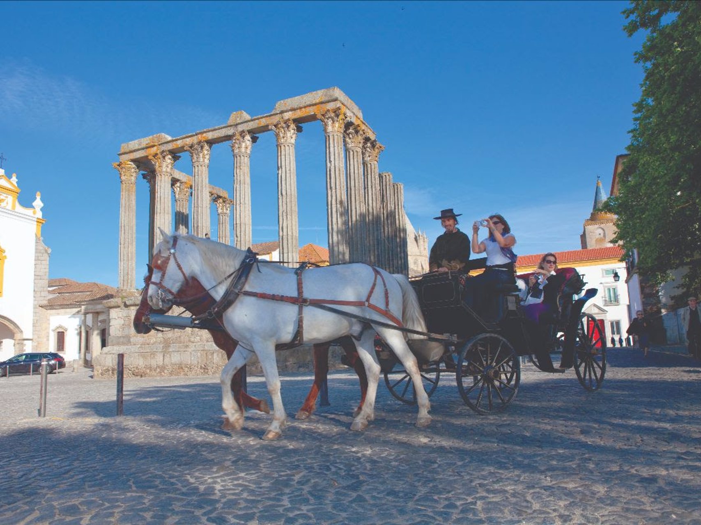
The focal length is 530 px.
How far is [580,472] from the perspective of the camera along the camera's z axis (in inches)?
144

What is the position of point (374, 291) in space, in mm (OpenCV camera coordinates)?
(257, 308, 5673)

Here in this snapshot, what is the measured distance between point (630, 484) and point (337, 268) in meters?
3.34

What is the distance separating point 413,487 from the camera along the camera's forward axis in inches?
136

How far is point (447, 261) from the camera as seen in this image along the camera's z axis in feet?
21.3

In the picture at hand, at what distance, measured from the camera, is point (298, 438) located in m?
5.13

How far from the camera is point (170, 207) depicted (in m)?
25.1

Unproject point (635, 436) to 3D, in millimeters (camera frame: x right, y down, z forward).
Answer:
(2505, 1535, 4723)

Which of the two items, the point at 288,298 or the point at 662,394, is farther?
the point at 662,394

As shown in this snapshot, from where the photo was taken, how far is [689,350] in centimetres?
1707

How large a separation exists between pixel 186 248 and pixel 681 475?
456cm

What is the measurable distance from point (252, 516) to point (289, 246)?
18.4 m

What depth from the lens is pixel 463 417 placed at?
19.9 ft

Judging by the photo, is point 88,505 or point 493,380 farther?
point 493,380

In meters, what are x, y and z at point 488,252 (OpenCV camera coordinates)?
(1.70, -0.12, 6.59)

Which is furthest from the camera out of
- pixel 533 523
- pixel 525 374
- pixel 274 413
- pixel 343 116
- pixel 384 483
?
pixel 343 116

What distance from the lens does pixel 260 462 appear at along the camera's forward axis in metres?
4.20

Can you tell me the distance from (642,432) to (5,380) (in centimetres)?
2874

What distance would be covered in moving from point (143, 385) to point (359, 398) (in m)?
8.16

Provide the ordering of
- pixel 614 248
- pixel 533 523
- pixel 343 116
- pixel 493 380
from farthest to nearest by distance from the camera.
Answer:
pixel 614 248, pixel 343 116, pixel 493 380, pixel 533 523

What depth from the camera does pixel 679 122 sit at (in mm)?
12537

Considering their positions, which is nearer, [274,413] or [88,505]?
[88,505]

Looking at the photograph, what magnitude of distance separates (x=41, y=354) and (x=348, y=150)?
78.5ft
